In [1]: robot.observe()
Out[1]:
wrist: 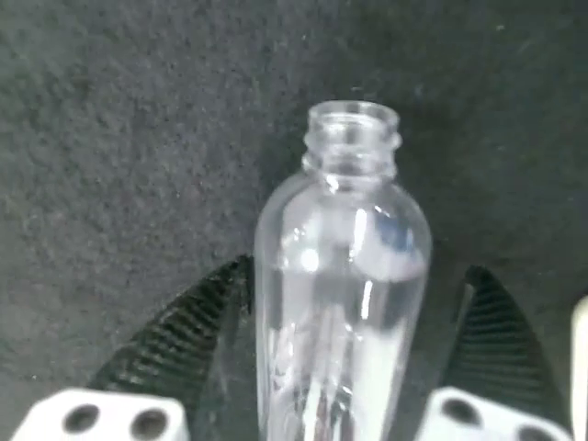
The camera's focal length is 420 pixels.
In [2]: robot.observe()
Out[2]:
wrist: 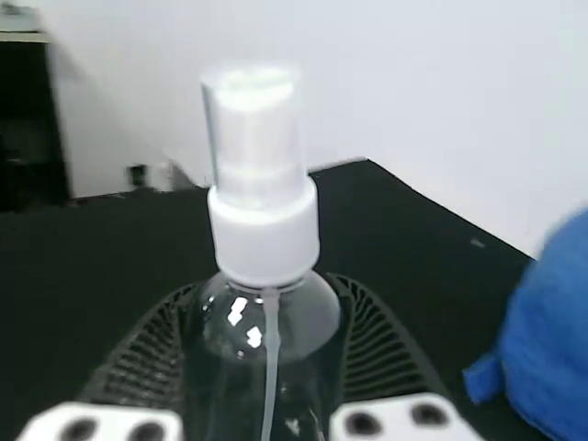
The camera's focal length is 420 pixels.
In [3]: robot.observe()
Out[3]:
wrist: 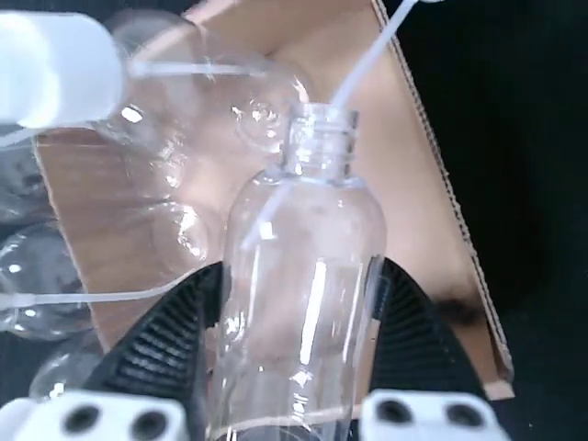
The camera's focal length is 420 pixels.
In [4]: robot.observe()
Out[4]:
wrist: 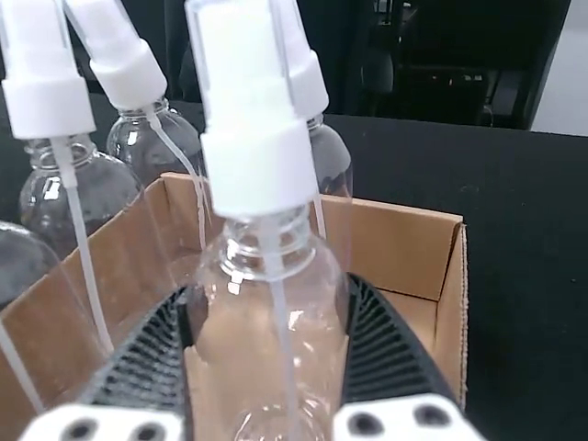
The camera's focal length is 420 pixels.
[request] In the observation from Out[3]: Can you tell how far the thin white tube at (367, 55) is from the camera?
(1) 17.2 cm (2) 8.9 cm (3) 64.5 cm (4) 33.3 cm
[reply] 1
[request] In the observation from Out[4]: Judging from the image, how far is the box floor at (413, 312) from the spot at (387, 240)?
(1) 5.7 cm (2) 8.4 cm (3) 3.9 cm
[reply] 3
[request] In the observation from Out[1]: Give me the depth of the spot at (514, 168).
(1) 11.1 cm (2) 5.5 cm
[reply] 1
